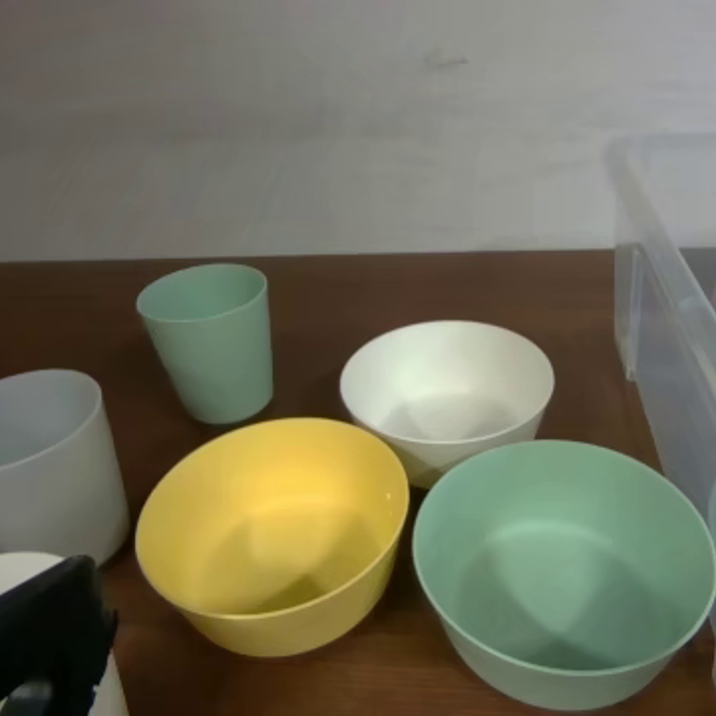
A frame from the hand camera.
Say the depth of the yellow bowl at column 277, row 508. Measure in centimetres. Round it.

31 centimetres

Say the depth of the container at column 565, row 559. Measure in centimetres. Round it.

31 centimetres

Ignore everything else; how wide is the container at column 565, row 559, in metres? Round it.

0.12 metres

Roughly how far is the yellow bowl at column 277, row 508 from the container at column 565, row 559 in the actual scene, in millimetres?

141 millimetres

